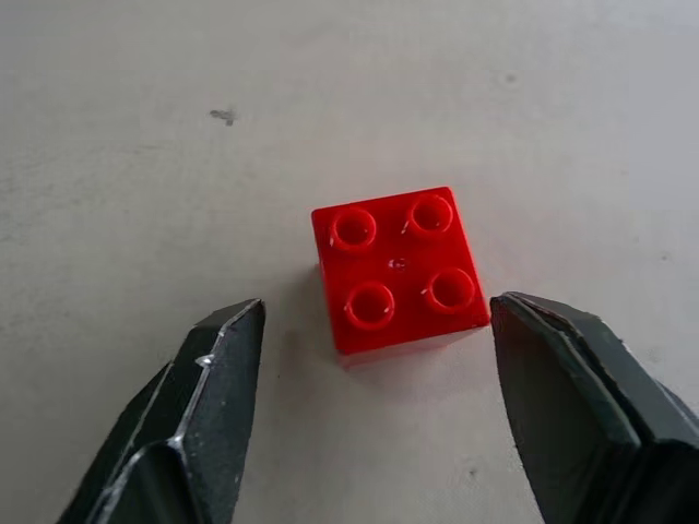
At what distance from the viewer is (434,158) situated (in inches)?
5.41

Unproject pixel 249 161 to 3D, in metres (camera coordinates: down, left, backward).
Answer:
(-0.032, 0.030, -0.136)

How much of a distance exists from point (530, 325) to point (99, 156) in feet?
0.439

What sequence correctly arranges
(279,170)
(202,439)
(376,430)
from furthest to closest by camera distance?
1. (279,170)
2. (376,430)
3. (202,439)

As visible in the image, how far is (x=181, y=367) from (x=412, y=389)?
0.064m

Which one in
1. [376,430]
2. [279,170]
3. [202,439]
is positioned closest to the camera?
[202,439]

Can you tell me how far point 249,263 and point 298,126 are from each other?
0.049 m

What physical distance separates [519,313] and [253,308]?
2.31 inches

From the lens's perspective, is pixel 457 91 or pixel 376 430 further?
pixel 457 91

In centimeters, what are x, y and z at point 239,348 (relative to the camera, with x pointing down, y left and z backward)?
(1.8, 2.1, -8.7)

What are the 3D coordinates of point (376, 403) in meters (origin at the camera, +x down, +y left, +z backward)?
(0.036, -0.008, -0.111)

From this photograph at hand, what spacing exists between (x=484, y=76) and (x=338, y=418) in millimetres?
123

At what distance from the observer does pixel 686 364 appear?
11.8cm

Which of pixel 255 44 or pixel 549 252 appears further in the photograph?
pixel 255 44

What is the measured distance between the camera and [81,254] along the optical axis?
4.92 inches

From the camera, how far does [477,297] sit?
9.2cm

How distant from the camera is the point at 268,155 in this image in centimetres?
13.7

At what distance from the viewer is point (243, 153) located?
0.450ft

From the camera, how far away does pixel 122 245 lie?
0.414ft

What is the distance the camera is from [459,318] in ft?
0.296

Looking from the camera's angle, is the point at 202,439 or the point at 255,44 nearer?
the point at 202,439

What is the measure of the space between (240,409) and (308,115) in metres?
0.098

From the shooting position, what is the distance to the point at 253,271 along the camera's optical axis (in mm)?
124
